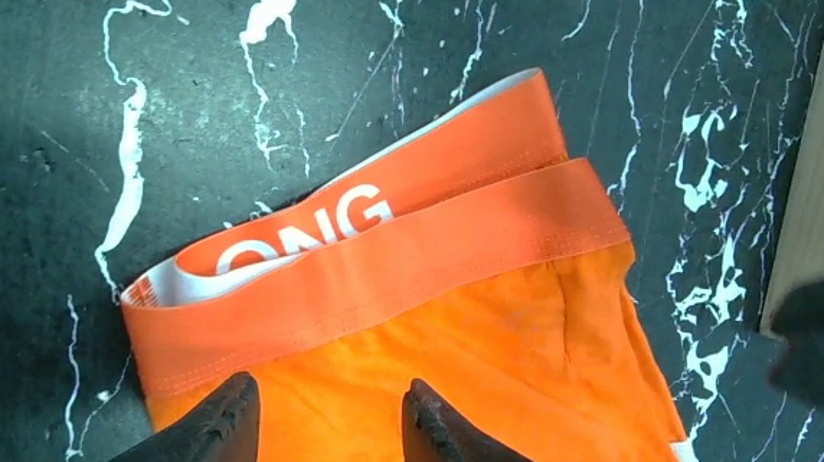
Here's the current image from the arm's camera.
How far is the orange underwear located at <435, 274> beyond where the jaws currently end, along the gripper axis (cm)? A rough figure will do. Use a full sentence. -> Measured along the approach axis, the fingertips are short of the orange underwear located at <435, 274> by 6 centimetres.
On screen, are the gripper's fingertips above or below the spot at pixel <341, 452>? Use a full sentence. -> In the photo, the gripper's fingertips are above the spot at pixel <341, 452>.
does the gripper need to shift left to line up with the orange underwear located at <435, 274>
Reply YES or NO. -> NO.
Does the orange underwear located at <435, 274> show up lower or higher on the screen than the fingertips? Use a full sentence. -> The orange underwear located at <435, 274> is higher in the picture.
